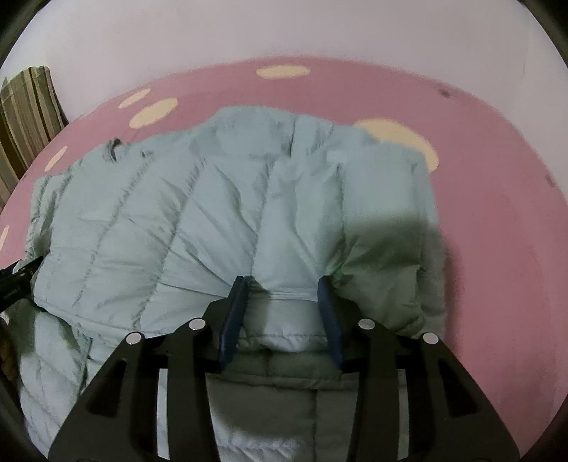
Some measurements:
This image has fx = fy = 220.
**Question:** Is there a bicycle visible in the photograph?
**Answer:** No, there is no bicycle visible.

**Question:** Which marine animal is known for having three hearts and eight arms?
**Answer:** The octopus.

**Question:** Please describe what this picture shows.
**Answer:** Two dark gripper fingers reach toward a folded grey-blue fabric item lying on a pink surface with pale yellow spots.

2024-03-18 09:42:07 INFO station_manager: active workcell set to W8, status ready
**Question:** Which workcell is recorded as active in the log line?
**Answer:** The active workcell is W8.

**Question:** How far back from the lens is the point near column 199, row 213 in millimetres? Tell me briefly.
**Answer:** Somewhere near 140 mm.

